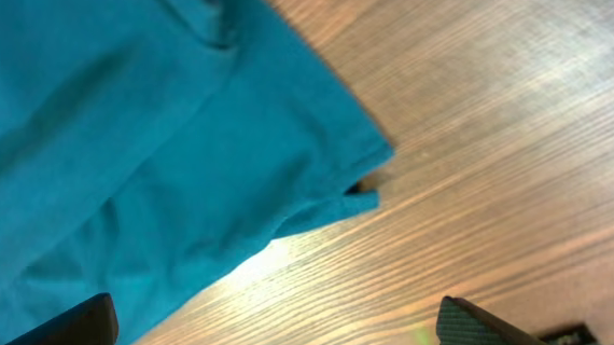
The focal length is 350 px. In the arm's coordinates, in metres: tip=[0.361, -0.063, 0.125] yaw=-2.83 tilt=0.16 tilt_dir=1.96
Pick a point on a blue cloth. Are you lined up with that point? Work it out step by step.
Blue cloth: at (162, 141)
Going straight down, the gripper lands at: (283, 118)
Offset right in the picture ≈ -0.069 m
Offset up in the picture ≈ -0.010 m
Picture right, in the arm's axes = (cos(yaw), sin(yaw)) = (cos(-2.83), sin(-2.83)) = (-0.952, -0.307)
Picture up, in the arm's axes = (-sin(yaw), cos(yaw)) = (0.307, -0.952)
Move = offset right · picture right + offset up · picture up = -0.069 · (-0.952, -0.307) + (-0.010) · (0.307, -0.952) = (0.063, 0.031) m
Target = tip + move = (0.361, -0.063) + (0.063, 0.031) = (0.424, -0.032) m
Distance to move = √(0.063² + 0.031²) = 0.070 m
Lined up (within 0.02 m)? 0.070 ≥ 0.02, so no
